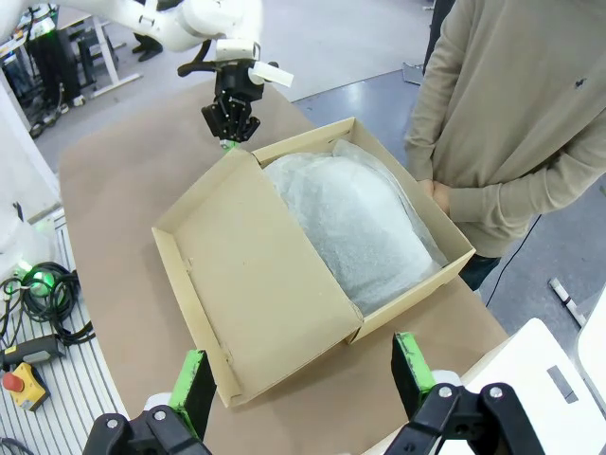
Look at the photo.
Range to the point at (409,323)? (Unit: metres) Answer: 0.529
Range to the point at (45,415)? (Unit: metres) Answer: 0.508
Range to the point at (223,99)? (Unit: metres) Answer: 0.576
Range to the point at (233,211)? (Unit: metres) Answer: 0.525
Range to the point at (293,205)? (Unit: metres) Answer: 0.564
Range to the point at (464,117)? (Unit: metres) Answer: 0.542
